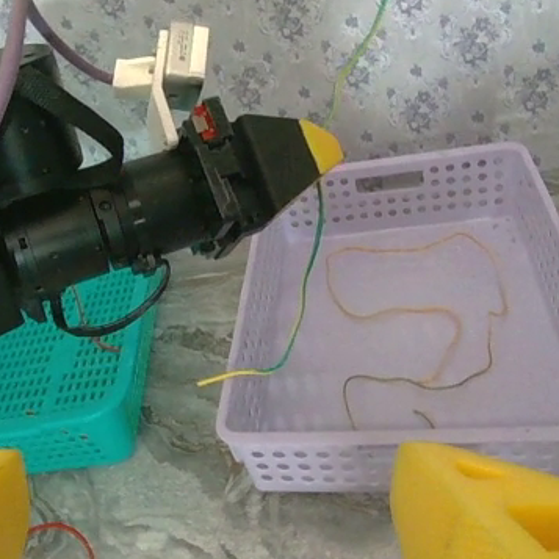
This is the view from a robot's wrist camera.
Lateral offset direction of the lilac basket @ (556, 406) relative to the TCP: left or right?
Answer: right
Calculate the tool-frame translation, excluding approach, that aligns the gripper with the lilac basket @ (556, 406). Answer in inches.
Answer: 10.2 right / 8.8 down
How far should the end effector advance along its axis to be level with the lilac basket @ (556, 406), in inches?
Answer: 11.0
